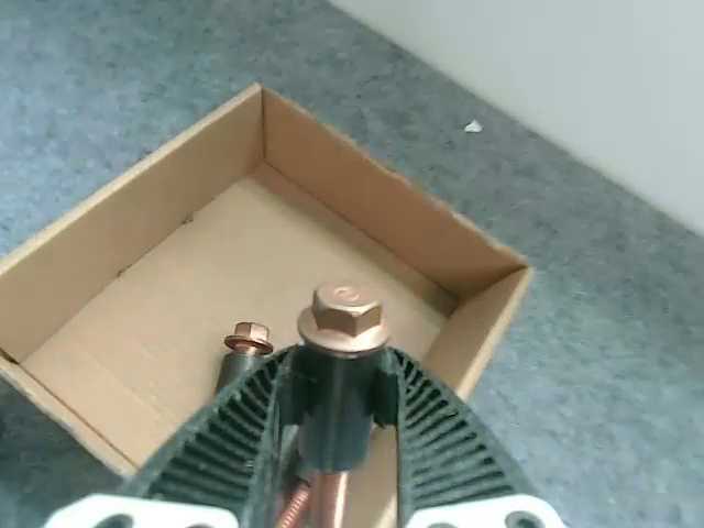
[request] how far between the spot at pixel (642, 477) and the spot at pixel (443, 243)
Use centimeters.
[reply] Best guess: 14.1 cm.
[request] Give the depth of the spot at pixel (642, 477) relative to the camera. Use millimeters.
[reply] It's about 227 mm away.
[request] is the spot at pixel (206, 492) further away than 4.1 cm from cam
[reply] yes
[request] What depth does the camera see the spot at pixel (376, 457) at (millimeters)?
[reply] Somewhere near 181 mm.
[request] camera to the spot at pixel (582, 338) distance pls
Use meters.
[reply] 0.260 m, roughly.
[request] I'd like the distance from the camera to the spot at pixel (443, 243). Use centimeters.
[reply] I'd estimate 23.2 cm.
